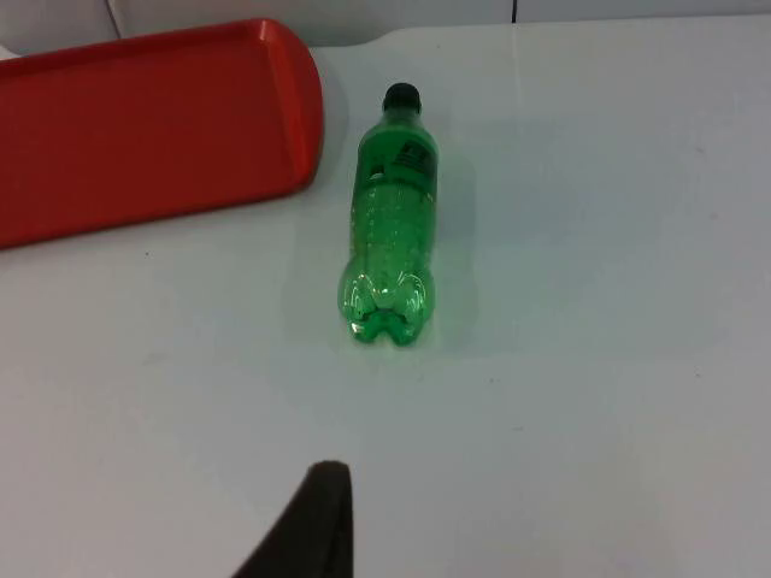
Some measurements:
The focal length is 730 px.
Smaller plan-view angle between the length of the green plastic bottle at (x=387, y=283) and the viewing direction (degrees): 9
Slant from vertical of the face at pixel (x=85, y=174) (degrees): 90
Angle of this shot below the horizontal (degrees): 49
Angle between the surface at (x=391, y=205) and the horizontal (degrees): 8
